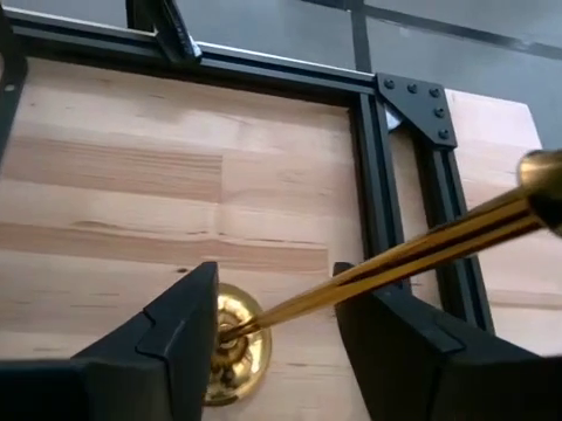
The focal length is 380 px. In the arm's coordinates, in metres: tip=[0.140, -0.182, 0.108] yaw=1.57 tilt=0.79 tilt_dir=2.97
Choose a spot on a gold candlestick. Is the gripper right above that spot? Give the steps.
Gold candlestick: pixel (415, 254)
Going straight down, the gripper lands at: (230, 325)
Error right in the image ≈ 0.013 m
Error up in the image ≈ -0.006 m (measured in the arm's xy plane; from this camera angle, the point appears above the landing spot)
Image right, in the arm's axes = (cos(yaw), sin(yaw)) = (cos(1.57), sin(1.57)) = (0.001, 1.000)
Image up, in the arm's axes = (-sin(yaw), cos(yaw)) = (-1.000, 0.001)
Move = error right · image right + error up · image up = 0.013 · (0.001, 1.000) + (-0.006) · (-1.000, 0.001) = (0.006, 0.013) m
New position = tip + move = (0.140, -0.182) + (0.006, 0.013) = (0.146, -0.169) m
Distance to move = √(0.006² + 0.013²) = 0.014 m
Lined up (within 0.02 m)? 0.014 < 0.02, so yes
